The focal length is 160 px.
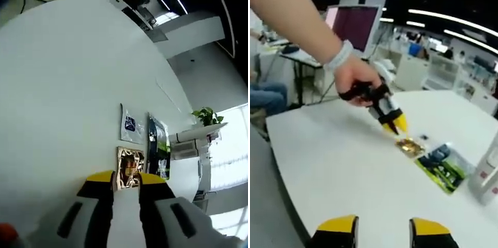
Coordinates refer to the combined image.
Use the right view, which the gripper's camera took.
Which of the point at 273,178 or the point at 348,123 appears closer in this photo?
the point at 273,178

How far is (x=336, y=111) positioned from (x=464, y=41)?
5.481m

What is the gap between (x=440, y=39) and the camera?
4370 mm

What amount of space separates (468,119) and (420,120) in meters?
0.328

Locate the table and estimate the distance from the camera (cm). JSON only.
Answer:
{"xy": [356, 183], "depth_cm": 26.7}

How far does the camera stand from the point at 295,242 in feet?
0.511

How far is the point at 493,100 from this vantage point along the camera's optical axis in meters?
1.801

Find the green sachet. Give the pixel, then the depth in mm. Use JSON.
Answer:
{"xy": [444, 165], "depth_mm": 343}

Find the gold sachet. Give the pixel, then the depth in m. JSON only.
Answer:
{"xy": [411, 146], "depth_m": 0.391}

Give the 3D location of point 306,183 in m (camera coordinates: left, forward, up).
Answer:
(0.120, 0.244, -0.100)

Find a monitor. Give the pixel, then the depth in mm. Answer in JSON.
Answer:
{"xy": [354, 26], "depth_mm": 597}

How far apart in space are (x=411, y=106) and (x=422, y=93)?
0.255m

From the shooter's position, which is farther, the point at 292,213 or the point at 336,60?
the point at 336,60

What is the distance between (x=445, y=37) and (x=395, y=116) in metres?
5.370

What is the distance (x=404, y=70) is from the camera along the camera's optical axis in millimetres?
2861

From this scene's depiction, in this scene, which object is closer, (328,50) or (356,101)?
(328,50)

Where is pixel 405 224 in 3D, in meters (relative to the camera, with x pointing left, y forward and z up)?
(-0.051, 0.211, -0.161)

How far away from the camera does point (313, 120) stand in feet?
1.330

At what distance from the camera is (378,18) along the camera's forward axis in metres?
0.538

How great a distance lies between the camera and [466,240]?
0.185 metres

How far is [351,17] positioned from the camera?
1.947ft
